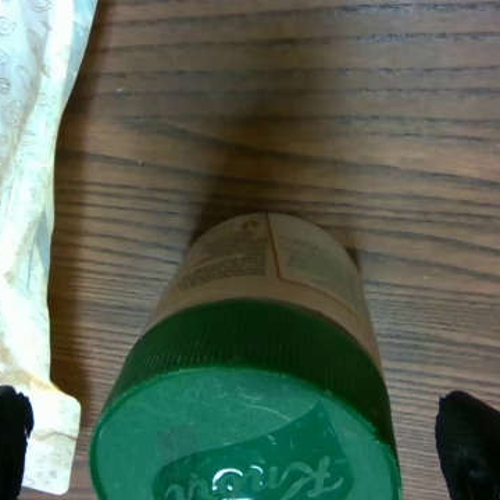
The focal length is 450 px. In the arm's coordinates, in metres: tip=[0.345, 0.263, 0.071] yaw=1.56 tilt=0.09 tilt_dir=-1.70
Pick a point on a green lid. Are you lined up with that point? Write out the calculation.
Green lid: pixel (246, 418)
Going straight down, the gripper lands at: (240, 413)
Gap right in the image ≈ 0.002 m
Gap up in the image ≈ 0.007 m
Image right, in the arm's axes = (cos(yaw), sin(yaw)) = (cos(1.56), sin(1.56)) = (0.011, 1.000)
Image up, in the arm's axes = (-sin(yaw), cos(yaw)) = (-1.000, 0.011)
Move = gap right · image right + gap up · image up = 0.002 · (0.011, 1.000) + 0.007 · (-1.000, 0.011) = (-0.007, 0.002) m
Goal = tip + move = (0.345, 0.263) + (-0.007, 0.002) = (0.338, 0.265) m
Distance to move = √((-0.007)² + 0.002²) = 0.007 m
Lined up (within 0.02 m)? 0.007 < 0.02, so yes
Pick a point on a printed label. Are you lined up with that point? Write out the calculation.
Printed label: pixel (274, 264)
Going straight down, the gripper lands at: (240, 413)
Gap right in the image ≈ 0.005 m
Gap up in the image ≈ 0.020 m
Image right, in the arm's axes = (cos(yaw), sin(yaw)) = (cos(1.56), sin(1.56)) = (0.011, 1.000)
Image up, in the arm's axes = (-sin(yaw), cos(yaw)) = (-1.000, 0.011)
Move = gap right · image right + gap up · image up = 0.005 · (0.011, 1.000) + 0.020 · (-1.000, 0.011) = (-0.020, 0.005) m
Goal = tip + move = (0.345, 0.263) + (-0.020, 0.005) = (0.325, 0.268) m
Distance to move = √((-0.020)² + 0.005²) = 0.021 m
Lined up (within 0.02 m)? 0.021 ≥ 0.02, so no
